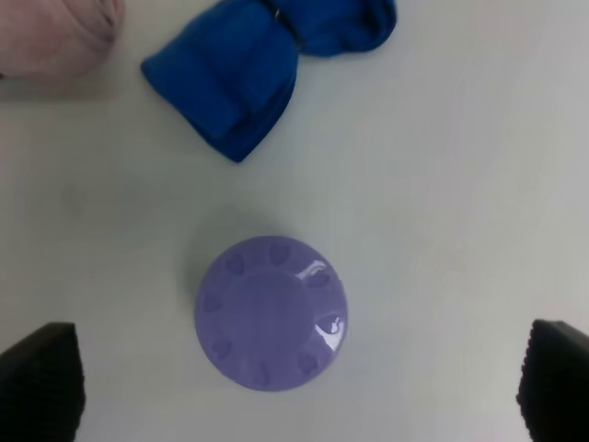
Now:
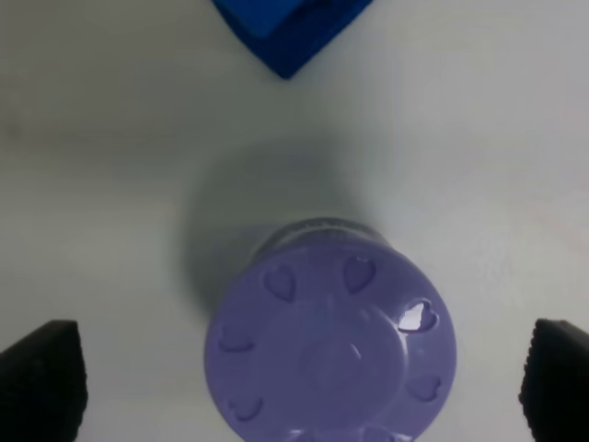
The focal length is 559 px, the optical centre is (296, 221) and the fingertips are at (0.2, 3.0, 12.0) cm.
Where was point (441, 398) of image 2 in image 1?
[340, 332]
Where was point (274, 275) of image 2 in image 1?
[231, 260]
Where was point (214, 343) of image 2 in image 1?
[200, 307]
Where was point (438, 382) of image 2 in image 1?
[336, 319]
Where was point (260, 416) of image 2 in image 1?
[230, 353]
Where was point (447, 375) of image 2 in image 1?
[342, 314]
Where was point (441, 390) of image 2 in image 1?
[340, 327]
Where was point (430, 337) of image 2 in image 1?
[326, 288]
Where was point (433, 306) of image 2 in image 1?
[326, 270]
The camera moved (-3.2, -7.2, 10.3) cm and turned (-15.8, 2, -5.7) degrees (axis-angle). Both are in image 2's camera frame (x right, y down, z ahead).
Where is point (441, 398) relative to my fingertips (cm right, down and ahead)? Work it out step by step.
Same point in image 1: (340, 332)
Lens distortion: small
Corrected for the turn = (340, 332) rotated by (15.8, -2, 5.7) degrees = (316, 179)
Disparity in y = 179 - 398 = -219 px
Pixels from centre = 179 - 221 = -42 px
Depth = (focal length * move down - pixels from centre * move ahead) / disparity = (559 * (-7.2) - (-42) * 10.3) / (-219) = (-4024.8 - (-432.6)) / (-219) = -3592.2 / (-219) = 16.4 cm
Right of the camera = (x - centre x) * depth / focal length = (441 - 296) * 16.4 / 559 = 4.3 cm
Down from the camera = (y - centre y) * depth / focal length = (398 - 221) * 16.4 / 559 = 5.2 cm
Offset = (right, down, depth) - fingertips = (4.3, 5.2, 16.4) - (0.2, 3.0, 12.0) = (4.1, 2.2, 4.4) cm
Would closing now pinch that exact spot? no
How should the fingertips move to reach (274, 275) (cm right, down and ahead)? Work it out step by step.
Same point in image 1: (231, 260)
Lens distortion: small
Corrected for the turn = (231, 260) rotated by (15.8, -2, 5.7) degrees = (214, 96)
Disparity in y = 96 - 275 = -179 px
Pixels from centre = 96 - 221 = -125 px
Depth = (focal length * move down - pixels from centre * move ahead) / disparity = (559 * (-7.2) - (-125) * 10.3) / (-179) = (-4024.8 - (-1287.5)) / (-179) = -2737.3 / (-179) = 15.3 cm
Right of the camera = (x - centre x) * depth / focal length = (274 - 296) * 15.3 / 559 = -0.6 cm
Down from the camera = (y - centre y) * depth / focal length = (275 - 221) * 15.3 / 559 = 1.5 cm
Offset = (right, down, depth) - fingertips = (-0.6, 1.5, 15.3) - (0.2, 3.0, 12.0) = (-0.8, -1.5, 3.3) cm
Would closing now pinch that exact spot? no
